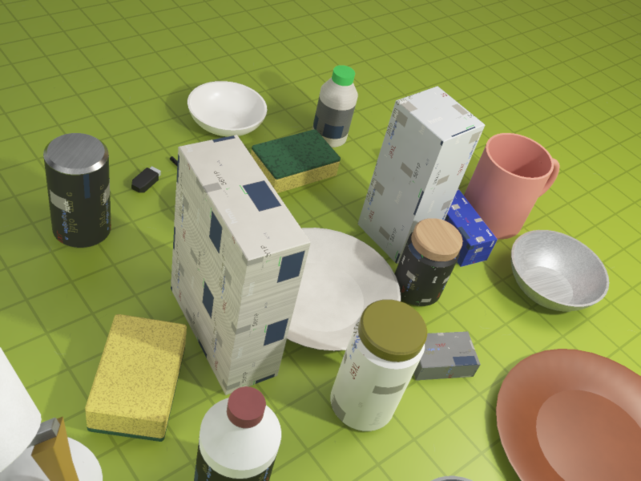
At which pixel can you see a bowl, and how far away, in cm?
[227, 108], 107.0 cm

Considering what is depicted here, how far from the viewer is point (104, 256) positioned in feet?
2.789

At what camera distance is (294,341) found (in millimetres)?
786

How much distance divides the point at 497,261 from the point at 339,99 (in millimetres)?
303

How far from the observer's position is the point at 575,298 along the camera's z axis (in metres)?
0.930

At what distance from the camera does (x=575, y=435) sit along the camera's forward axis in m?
0.794

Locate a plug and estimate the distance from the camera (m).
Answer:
(145, 179), 0.928 m

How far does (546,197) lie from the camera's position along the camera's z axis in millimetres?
1070

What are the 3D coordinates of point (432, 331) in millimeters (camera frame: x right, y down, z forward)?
(130, 106, 862)

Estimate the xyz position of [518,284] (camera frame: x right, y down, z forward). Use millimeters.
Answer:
(251, 56, 938)

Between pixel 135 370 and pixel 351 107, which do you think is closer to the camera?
pixel 135 370

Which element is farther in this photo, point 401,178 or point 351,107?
point 351,107

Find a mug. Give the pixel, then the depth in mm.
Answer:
(505, 189), 929 mm

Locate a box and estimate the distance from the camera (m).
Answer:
(447, 357), 0.807 m

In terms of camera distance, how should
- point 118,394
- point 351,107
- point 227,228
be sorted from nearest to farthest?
point 227,228 → point 118,394 → point 351,107

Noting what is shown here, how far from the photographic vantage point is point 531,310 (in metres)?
0.912

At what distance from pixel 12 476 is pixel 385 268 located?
1.743ft

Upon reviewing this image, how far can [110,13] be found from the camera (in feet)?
3.908

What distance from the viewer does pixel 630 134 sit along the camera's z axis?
4.013 feet

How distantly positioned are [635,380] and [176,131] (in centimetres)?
66.5

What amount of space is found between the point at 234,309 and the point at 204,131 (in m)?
0.435
